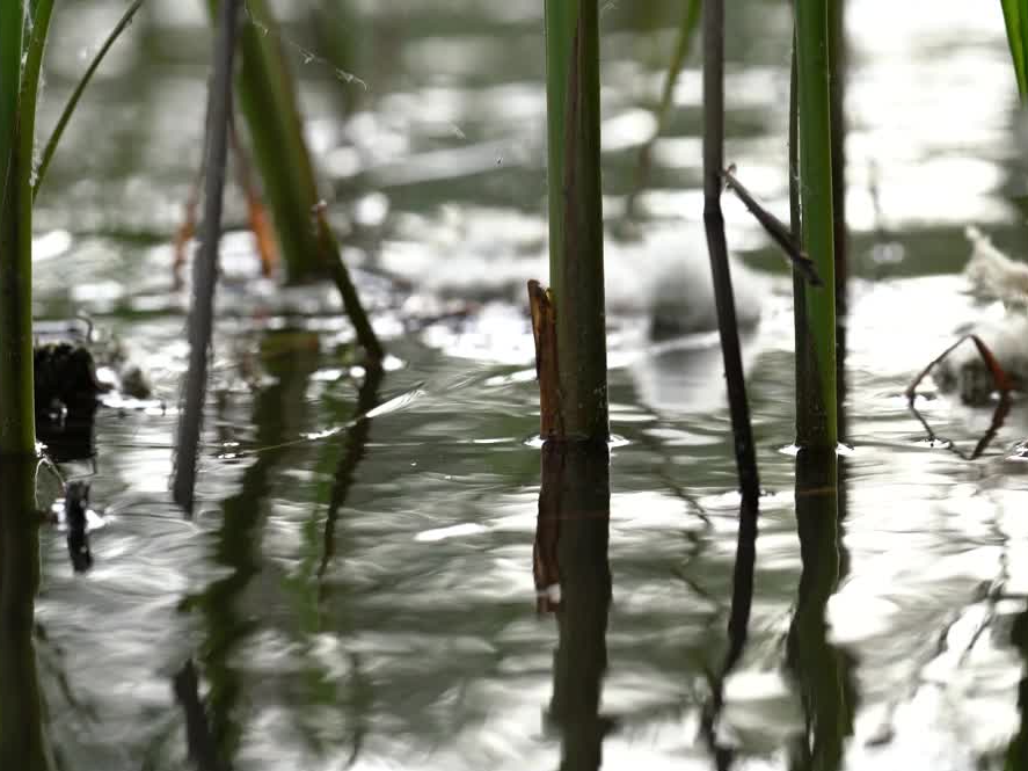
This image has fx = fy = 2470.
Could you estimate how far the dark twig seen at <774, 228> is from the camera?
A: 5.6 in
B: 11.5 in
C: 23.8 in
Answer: C
